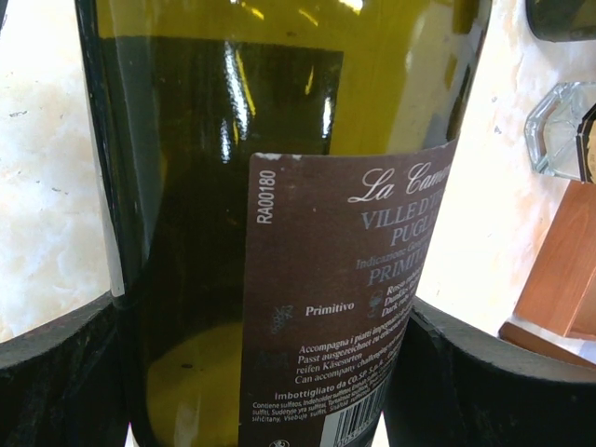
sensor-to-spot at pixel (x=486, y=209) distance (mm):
344
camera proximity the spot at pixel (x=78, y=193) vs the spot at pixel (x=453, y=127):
spot at pixel (x=453, y=127)
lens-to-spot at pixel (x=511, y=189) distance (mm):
358
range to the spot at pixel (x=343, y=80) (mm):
54
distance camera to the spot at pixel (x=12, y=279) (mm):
160
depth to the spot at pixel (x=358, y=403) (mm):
84
